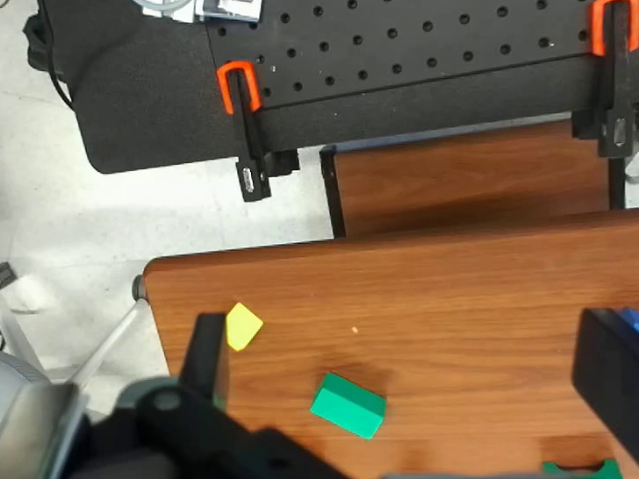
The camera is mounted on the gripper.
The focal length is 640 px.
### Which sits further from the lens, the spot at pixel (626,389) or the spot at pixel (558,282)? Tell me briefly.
The more distant is the spot at pixel (558,282).

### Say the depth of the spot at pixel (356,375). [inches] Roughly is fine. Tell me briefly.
I'd estimate 23 in.

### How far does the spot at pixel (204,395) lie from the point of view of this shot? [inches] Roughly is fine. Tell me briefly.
I'd say 5 in.

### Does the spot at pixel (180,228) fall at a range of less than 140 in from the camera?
Yes.

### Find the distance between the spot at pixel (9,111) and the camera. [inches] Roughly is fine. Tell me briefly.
Roughly 57 in.

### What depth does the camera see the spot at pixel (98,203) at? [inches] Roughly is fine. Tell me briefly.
Somewhere near 58 in.

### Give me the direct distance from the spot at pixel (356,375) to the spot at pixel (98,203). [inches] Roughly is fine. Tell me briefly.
It comes to 41 in.

